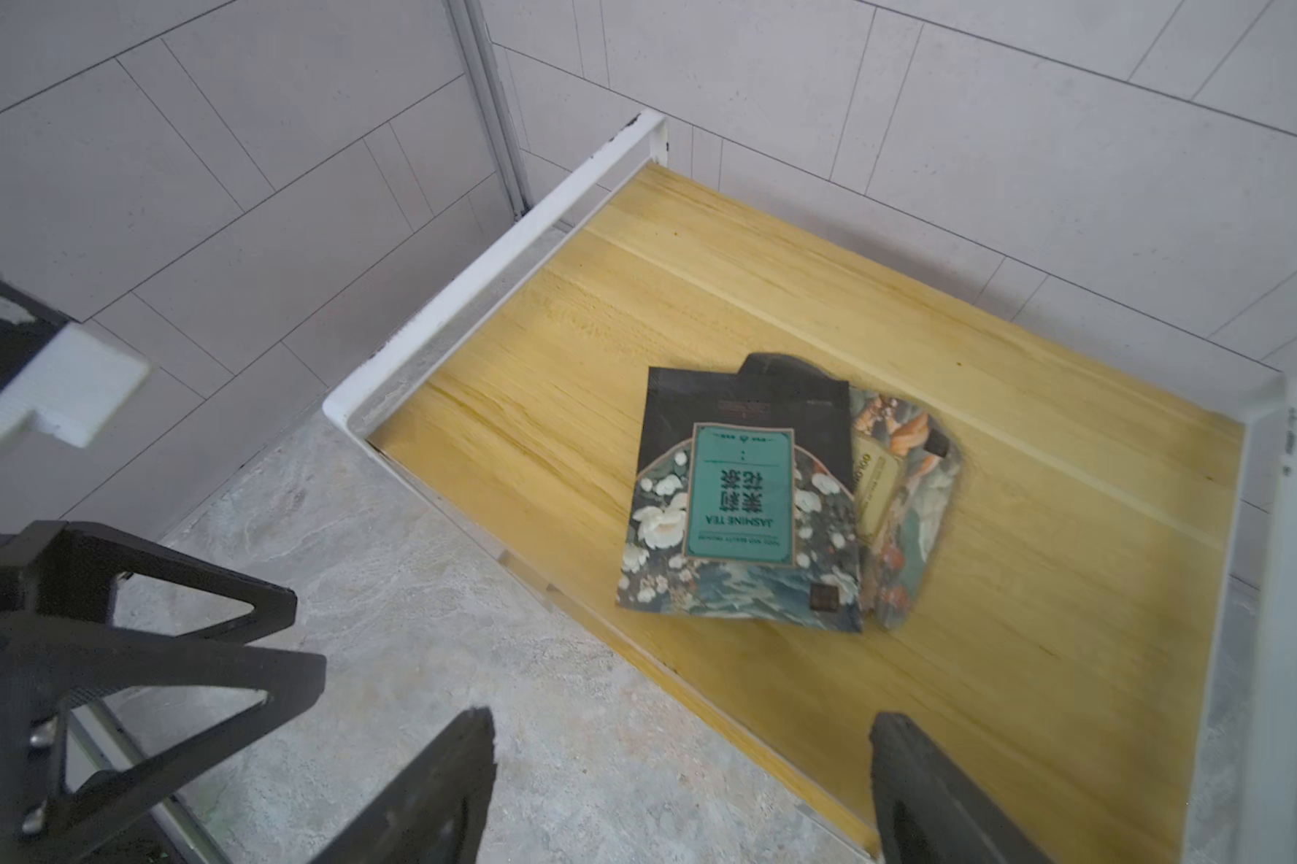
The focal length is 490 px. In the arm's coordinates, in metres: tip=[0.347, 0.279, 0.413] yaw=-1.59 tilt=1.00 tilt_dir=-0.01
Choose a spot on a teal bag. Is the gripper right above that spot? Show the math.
Teal bag: pixel (740, 492)
Where the gripper would land: (689, 758)
Gap right in the image ≈ 0.019 m
Gap up in the image ≈ 0.072 m
Image right, in the arm's axes = (cos(yaw), sin(yaw)) = (cos(-1.59), sin(-1.59)) = (-0.019, -1.000)
Image up, in the arm's axes = (-sin(yaw), cos(yaw)) = (1.000, -0.019)
Move = gap right × image right + gap up × image up = 0.019 × (-0.019, -1.000) + 0.072 × (1.000, -0.019) = (0.072, -0.020) m
New position = tip + move = (0.347, 0.279) + (0.072, -0.020) = (0.419, 0.259) m
Length of the move = √(0.072² + (-0.020)²) = 0.075 m
Lined up (within 0.02 m)? 0.075 ≥ 0.02, so no
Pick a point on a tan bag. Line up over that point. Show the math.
Tan bag: pixel (902, 505)
Where the gripper would land: (689, 758)
Gap right in the image ≈ 0.078 m
Gap up in the image ≈ 0.071 m
Image right, in the arm's axes = (cos(yaw), sin(yaw)) = (cos(-1.59), sin(-1.59)) = (-0.019, -1.000)
Image up, in the arm's axes = (-sin(yaw), cos(yaw)) = (1.000, -0.019)
Move = gap right × image right + gap up × image up = 0.078 × (-0.019, -1.000) + 0.071 × (1.000, -0.019) = (0.070, -0.079) m
New position = tip + move = (0.347, 0.279) + (0.070, -0.079) = (0.417, 0.200) m
Length of the move = √(0.070² + (-0.079)²) = 0.106 m
Lined up already (within 0.02 m)? 0.106 ≥ 0.02, so no
